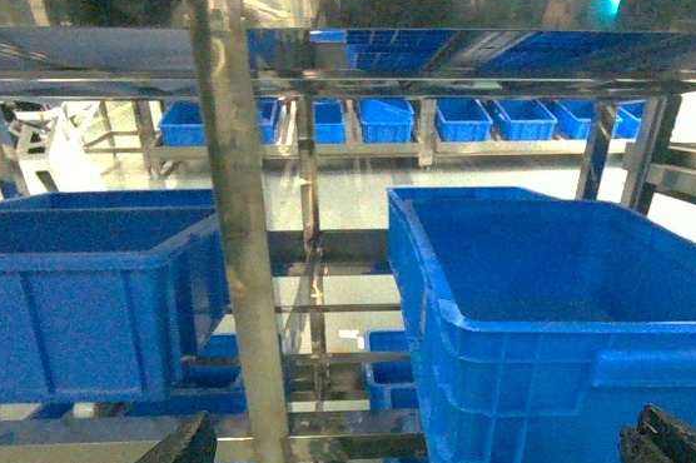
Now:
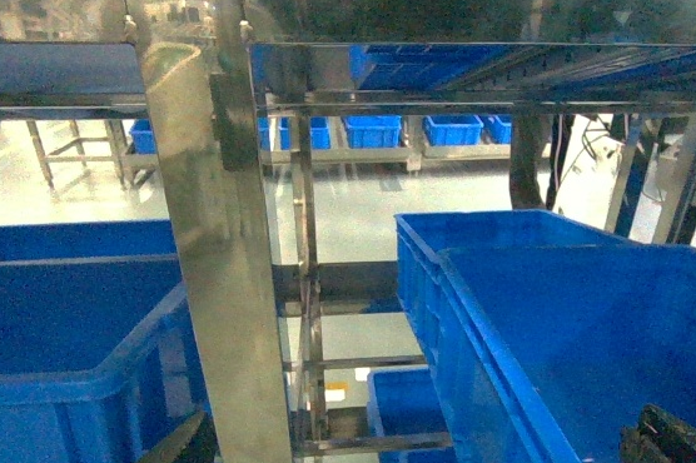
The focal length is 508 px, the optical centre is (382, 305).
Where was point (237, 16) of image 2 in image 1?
[239, 13]
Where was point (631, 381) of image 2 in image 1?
[562, 311]
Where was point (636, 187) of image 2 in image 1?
[599, 165]
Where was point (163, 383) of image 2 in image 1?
[190, 282]
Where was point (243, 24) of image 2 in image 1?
[242, 19]
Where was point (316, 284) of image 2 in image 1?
[318, 247]
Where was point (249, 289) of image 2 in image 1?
[245, 169]
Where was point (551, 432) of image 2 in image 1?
[441, 284]
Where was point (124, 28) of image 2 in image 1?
[183, 19]
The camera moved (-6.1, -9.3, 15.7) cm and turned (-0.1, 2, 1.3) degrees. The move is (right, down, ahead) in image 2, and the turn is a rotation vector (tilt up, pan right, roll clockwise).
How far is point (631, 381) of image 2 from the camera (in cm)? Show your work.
Match in image 1: (562, 311)
Lens distortion: small
Without the rotation = (562, 311) rotated by (0.1, -2, -1.3) degrees = (542, 306)
Shift in x = 542 - 631 = -89 px
Pixels from centre = 542 - 382 = 160 px
Depth = (focal length * move right - pixels from centre * move ahead) / shift = (508 * (-6.1) - 160 * 15.7) / (-89) = (-3098.8 - 2512) / (-89) = -5610.8 / (-89) = 63.0 cm
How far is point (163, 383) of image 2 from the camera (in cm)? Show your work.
Match in image 1: (190, 282)
Lens distortion: small
Without the rotation = (190, 282) rotated by (0.1, -2, -1.3) degrees = (169, 285)
Shift in y = 285 - 383 = -98 px
Pixels from centre = 285 - 305 = -20 px
Depth = (focal length * move down - pixels from centre * move ahead) / shift = (508 * (-9.3) - (-20) * 15.7) / (-98) = (-4724.4 - (-314)) / (-98) = -4410.4 / (-98) = 45.0 cm
